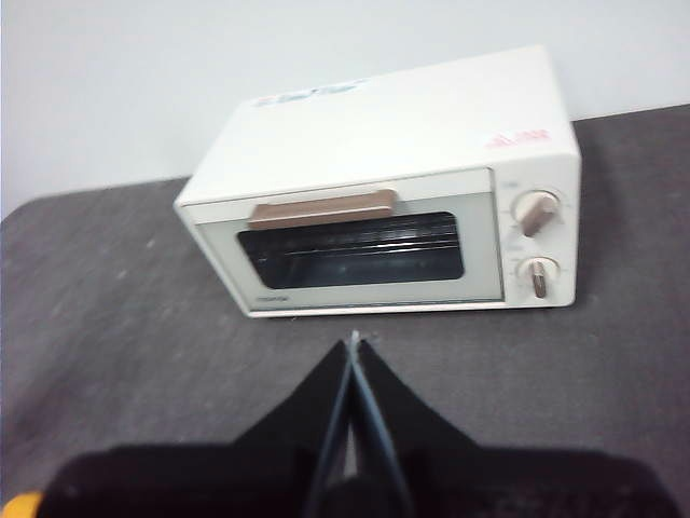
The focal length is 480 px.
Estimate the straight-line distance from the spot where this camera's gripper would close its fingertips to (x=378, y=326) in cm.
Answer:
42.7

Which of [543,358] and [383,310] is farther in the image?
[383,310]

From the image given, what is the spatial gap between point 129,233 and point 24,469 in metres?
0.408

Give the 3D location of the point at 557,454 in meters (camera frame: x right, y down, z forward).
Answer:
(0.024, 0.024, 0.059)

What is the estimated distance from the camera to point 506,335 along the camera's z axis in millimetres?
506

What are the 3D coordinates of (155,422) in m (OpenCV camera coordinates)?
(-0.217, 0.181, 0.536)

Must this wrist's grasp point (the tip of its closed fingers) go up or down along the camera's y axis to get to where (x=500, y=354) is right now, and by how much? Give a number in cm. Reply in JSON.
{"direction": "down", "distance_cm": 7.2}

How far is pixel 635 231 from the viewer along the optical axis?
0.563 metres

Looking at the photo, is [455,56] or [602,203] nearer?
[602,203]

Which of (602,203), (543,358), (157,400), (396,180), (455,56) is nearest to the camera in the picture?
(396,180)

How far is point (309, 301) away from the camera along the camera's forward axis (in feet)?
1.806

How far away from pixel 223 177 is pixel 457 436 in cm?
43.4

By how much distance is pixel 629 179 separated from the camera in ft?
2.055

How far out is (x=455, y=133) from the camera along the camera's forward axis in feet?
1.399

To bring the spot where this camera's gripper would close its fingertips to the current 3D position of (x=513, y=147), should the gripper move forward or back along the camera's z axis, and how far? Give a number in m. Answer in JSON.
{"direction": "forward", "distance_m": 0.254}

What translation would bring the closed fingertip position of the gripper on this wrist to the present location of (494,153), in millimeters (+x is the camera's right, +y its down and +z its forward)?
(112, -109, 255)

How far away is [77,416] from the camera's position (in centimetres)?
57.0

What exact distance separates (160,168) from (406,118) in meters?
0.633

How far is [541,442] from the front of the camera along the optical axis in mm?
421

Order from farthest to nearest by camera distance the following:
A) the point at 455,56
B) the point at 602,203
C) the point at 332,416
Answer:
the point at 455,56 → the point at 602,203 → the point at 332,416

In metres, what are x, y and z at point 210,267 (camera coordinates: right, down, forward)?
(-0.209, 0.014, 0.713)

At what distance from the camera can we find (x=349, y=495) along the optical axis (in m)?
0.146

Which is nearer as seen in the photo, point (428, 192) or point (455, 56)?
point (428, 192)

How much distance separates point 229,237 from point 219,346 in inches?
6.58

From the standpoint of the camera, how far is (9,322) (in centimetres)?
73.5

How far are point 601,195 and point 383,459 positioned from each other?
62.6 centimetres

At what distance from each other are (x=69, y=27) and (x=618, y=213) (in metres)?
0.845
